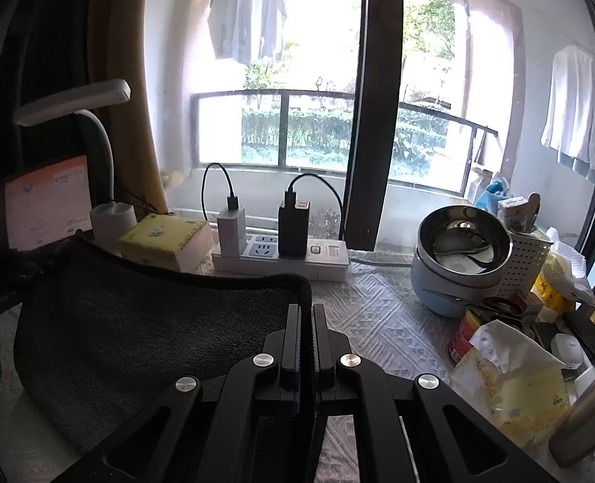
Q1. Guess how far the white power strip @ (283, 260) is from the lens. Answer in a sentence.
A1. The depth is 334 mm.

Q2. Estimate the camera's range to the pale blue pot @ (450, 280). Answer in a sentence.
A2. It's roughly 218 mm from the lens.

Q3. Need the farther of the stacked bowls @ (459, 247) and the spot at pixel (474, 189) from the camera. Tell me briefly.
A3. The spot at pixel (474, 189), I'd say.

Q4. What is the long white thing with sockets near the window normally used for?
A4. It is used to supply power to several plugged-in devices at once.

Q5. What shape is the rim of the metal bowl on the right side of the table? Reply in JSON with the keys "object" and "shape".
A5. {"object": "metal bowl rim", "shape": "round"}

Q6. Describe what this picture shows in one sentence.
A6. A black gripper holds a dark piece of fabric or a pouch over a cluttered table by a window, with a lamp, a lit screen, a power strip with chargers, bowls and various small items around it.

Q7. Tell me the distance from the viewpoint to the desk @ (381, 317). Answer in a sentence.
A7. The depth is 277 mm.

